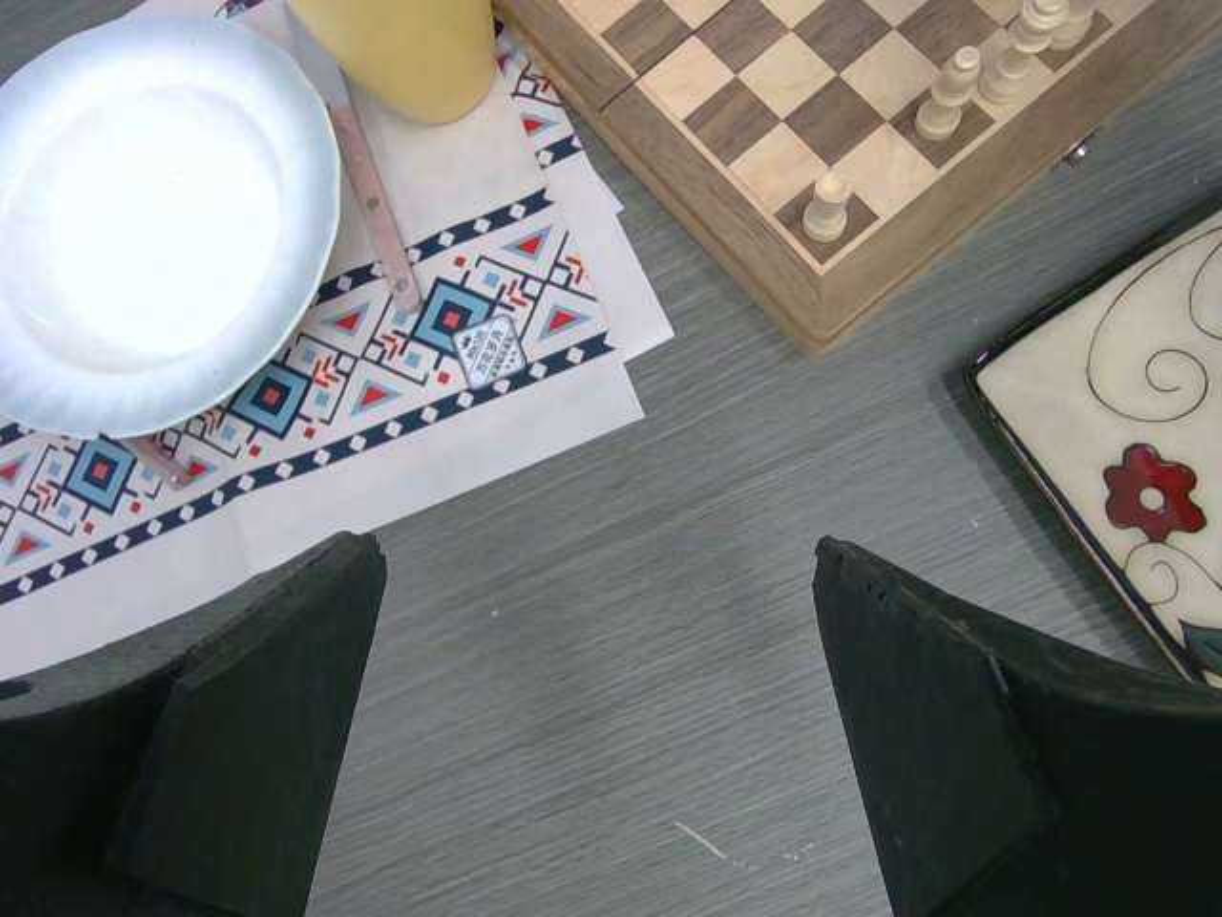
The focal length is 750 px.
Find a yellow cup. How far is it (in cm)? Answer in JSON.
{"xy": [422, 56], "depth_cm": 31.1}
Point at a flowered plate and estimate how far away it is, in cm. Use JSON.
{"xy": [1096, 390], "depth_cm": 29.1}
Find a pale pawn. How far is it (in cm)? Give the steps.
Location: (940, 113)
Edge pixels: (928, 138), (973, 49)
Apparent size = √((973 − 928)² + (138 − 49)²) = 100 px
Real size ≈ 3.9 cm
Distance = focal length × real size ÷ apparent size = 750 × 3.9 ÷ 100 = 29.2 cm
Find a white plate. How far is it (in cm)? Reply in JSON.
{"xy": [172, 157], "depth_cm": 36.9}
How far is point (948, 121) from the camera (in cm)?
29.6
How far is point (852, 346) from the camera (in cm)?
32.0
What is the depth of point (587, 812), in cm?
30.8
